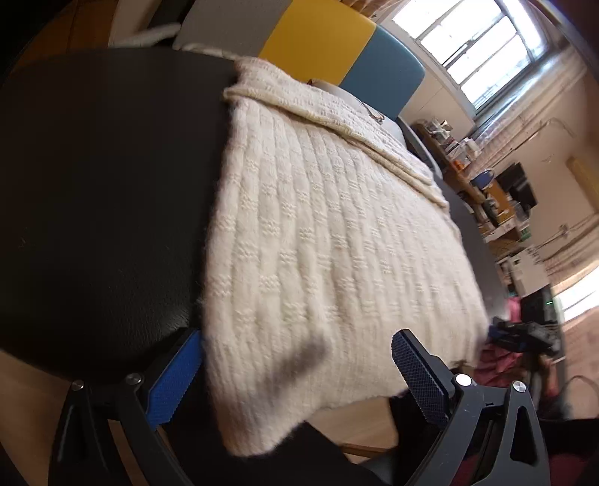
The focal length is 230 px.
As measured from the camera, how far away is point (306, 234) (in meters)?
0.156

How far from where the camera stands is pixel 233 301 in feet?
0.376

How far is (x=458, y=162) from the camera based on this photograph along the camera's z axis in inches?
45.71

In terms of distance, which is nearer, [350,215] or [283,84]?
[350,215]

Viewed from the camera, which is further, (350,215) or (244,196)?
(350,215)

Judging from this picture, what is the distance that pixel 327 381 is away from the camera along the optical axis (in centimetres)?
12.7

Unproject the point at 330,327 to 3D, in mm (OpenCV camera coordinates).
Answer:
(19, 40, 135)

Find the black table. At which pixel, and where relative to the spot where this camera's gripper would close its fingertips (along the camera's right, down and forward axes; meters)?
(105,194), offset (-0.122, -0.077, -0.027)

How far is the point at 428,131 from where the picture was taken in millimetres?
1163

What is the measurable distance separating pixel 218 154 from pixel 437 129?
156.6cm

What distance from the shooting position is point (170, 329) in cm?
9.8

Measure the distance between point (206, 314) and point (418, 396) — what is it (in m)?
0.107

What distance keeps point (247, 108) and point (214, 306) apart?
190mm

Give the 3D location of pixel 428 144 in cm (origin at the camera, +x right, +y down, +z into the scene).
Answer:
(85.6, -77.1, 119.2)

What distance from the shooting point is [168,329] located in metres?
0.098

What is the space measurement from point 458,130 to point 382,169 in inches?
65.27

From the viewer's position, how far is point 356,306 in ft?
0.500

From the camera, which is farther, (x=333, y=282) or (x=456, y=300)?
(x=456, y=300)
